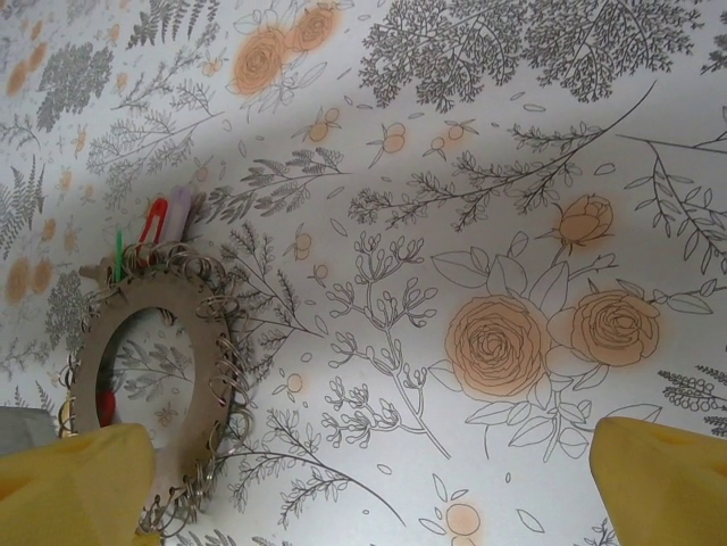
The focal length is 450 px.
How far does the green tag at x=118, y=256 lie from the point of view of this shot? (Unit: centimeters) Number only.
28.6
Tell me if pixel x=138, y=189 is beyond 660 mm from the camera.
Nope
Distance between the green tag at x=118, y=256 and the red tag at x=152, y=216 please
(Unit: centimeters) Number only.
3.3
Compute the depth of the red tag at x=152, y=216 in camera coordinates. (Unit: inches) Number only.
11.5
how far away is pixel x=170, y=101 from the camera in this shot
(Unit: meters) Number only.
0.312
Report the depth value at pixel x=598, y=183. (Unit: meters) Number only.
0.163
